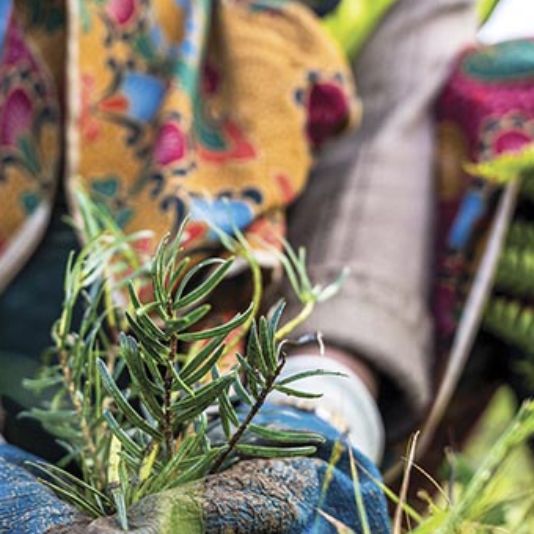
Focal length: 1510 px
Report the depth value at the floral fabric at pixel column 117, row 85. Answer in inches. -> 38.5
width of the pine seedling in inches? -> 5.6
